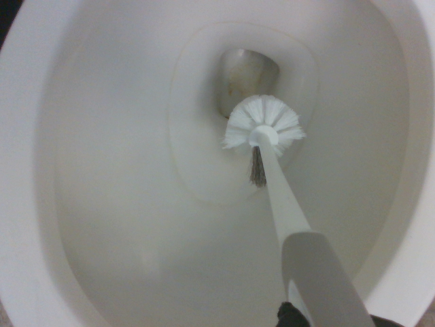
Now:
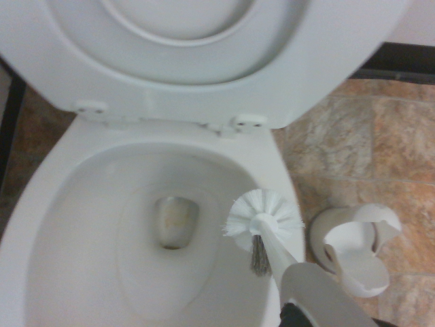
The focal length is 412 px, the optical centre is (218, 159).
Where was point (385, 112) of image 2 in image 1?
out of view
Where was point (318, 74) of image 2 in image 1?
out of view
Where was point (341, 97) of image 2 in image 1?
out of view
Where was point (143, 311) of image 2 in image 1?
[196, 192]
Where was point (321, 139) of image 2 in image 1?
out of view
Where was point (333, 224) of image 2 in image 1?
out of view
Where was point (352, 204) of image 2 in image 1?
out of view
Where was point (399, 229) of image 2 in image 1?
out of view
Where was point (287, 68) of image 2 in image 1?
out of view
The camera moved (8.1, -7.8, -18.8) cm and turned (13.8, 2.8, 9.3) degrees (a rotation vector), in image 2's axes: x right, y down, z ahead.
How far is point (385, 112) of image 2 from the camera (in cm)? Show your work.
Same point in image 1: out of view, so can't triangulate
Estimated depth: about 95.0 cm
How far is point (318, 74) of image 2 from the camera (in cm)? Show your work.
Same point in image 1: out of view, so can't triangulate
Estimated depth: about 38.1 cm
